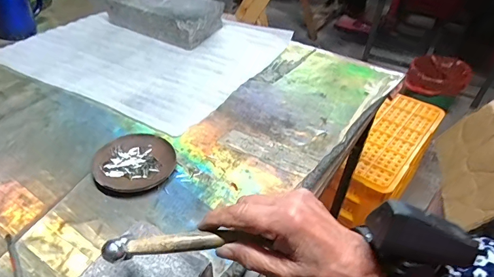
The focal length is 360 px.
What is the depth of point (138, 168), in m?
0.52
